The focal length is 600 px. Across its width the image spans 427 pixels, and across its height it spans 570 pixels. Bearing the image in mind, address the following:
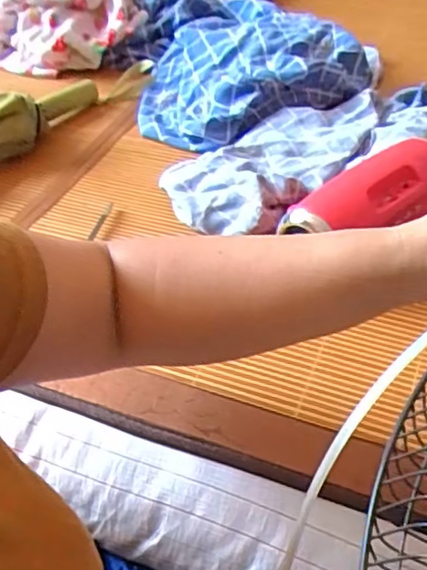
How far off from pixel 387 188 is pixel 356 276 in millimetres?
253

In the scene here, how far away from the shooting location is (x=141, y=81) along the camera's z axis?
0.908 metres

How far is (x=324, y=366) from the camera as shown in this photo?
1.529ft

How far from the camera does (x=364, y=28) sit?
1.077 metres

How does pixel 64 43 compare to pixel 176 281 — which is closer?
pixel 176 281

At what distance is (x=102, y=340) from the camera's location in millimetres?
404

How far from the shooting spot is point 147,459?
18.52 inches

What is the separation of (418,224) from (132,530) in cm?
32.1

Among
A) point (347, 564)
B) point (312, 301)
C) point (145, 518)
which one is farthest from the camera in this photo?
point (145, 518)

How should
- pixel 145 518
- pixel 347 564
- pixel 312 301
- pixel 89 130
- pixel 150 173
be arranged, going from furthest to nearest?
pixel 89 130, pixel 150 173, pixel 145 518, pixel 347 564, pixel 312 301

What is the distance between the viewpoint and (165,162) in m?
0.757

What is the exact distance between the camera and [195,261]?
0.385 metres

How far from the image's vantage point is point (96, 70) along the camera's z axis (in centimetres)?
95.4

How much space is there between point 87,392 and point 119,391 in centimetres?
2.8

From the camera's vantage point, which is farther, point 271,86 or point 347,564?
point 271,86

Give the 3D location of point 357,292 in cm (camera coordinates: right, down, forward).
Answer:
(8.4, 0.5, 35.2)

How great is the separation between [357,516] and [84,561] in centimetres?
22.1

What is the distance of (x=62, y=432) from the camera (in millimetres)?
492

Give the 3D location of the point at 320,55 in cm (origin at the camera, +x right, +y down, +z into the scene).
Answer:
(13.8, -29.5, 80.4)

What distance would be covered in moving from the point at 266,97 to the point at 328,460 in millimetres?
534

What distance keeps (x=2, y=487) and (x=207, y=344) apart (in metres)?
0.164

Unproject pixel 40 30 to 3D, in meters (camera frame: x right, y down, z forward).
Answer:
(-0.266, -0.390, 0.950)

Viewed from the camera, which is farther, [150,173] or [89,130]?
[89,130]
